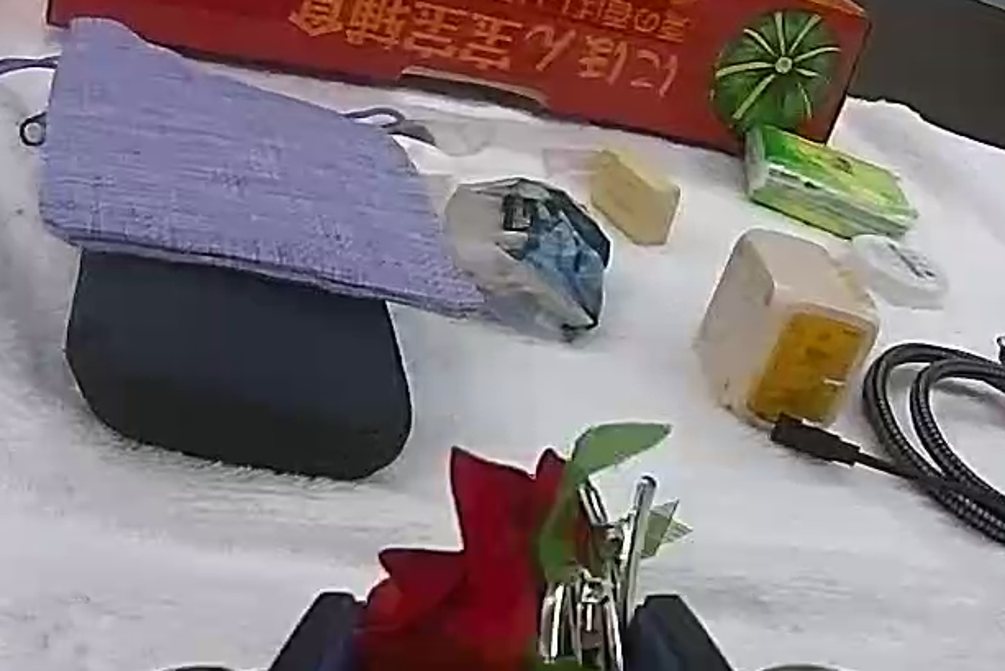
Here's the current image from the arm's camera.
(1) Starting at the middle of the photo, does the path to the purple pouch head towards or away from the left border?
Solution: towards
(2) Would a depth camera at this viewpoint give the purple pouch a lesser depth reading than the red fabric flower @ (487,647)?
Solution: no
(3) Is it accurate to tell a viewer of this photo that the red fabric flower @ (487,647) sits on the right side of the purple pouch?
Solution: yes
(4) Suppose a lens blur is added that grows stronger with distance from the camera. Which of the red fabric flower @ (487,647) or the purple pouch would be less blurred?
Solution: the red fabric flower
